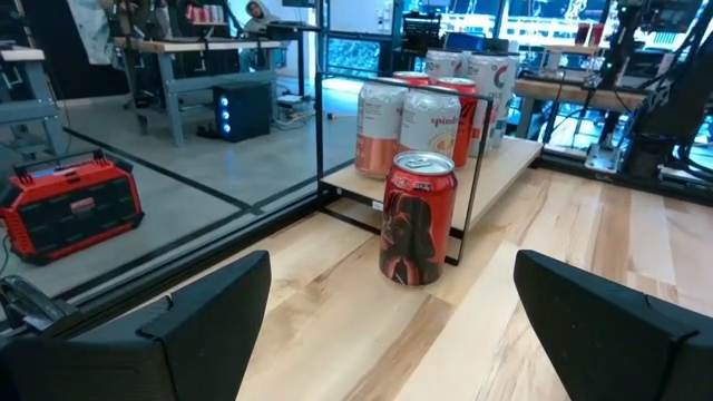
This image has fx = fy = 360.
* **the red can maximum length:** 12.7 cm
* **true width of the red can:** 6.2 cm
